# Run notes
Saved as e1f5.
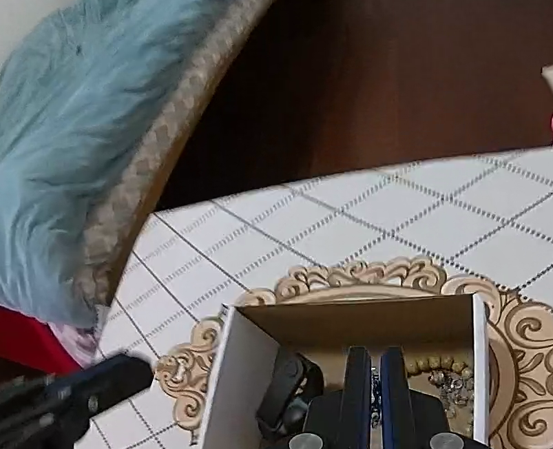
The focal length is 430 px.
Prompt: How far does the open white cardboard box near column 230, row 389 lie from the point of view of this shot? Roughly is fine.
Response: ~294 millimeters

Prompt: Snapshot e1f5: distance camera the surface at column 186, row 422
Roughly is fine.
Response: ~361 millimeters

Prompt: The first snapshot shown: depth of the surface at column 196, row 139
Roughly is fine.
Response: ~1646 millimeters

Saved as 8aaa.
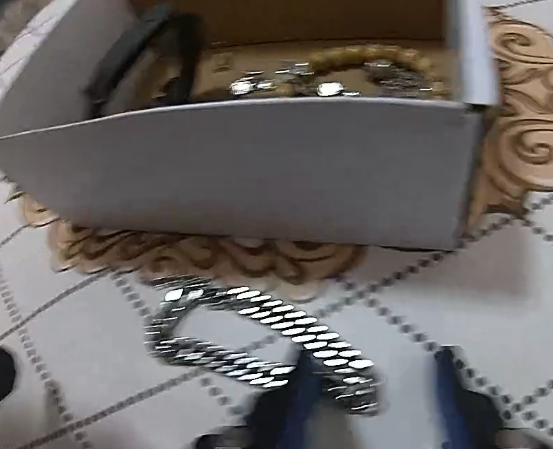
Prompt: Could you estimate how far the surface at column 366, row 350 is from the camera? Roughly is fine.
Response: ~130 millimeters

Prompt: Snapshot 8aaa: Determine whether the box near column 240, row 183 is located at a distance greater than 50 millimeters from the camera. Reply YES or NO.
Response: YES

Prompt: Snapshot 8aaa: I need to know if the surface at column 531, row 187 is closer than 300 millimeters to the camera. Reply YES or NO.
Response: YES

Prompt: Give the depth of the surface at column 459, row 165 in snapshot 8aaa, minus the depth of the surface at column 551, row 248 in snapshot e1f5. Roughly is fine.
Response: -192 millimeters

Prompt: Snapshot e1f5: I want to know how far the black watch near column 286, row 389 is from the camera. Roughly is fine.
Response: ~273 millimeters

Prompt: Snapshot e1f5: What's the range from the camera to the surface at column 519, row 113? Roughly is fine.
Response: ~984 millimeters

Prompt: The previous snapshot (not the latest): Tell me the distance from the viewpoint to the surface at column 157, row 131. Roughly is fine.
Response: ~805 millimeters

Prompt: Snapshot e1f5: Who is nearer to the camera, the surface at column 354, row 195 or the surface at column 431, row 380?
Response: The surface at column 431, row 380

